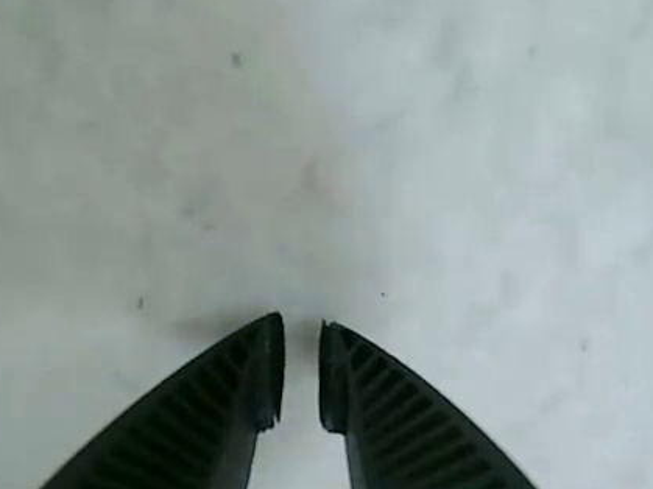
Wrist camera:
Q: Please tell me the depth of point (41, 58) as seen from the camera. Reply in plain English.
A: 4.5 inches or so.
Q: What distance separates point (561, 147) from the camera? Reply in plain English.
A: Roughly 4.7 inches from the viewpoint.
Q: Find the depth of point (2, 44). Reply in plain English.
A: Somewhere near 4.5 inches.
